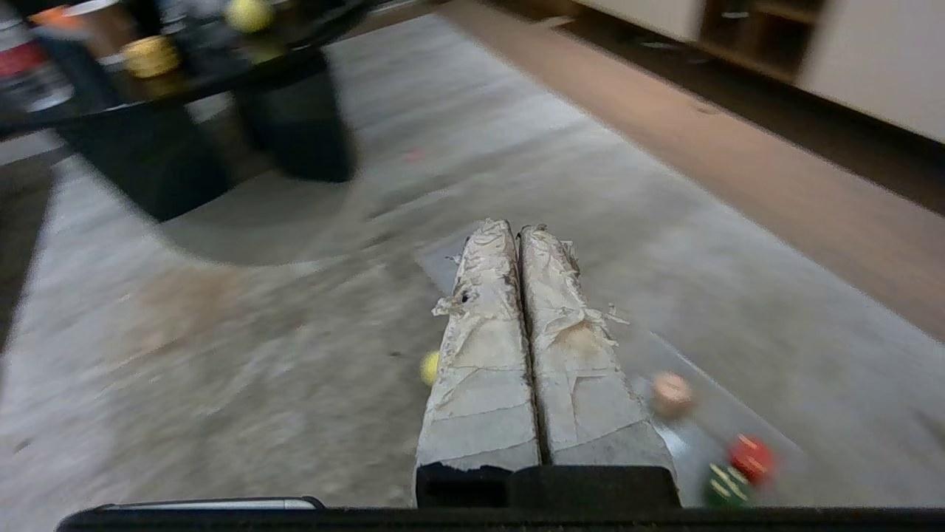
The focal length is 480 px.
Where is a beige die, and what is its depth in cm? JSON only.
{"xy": [672, 394], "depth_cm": 70.7}
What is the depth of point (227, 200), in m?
1.305
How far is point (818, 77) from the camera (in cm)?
111.2
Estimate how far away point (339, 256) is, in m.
1.093
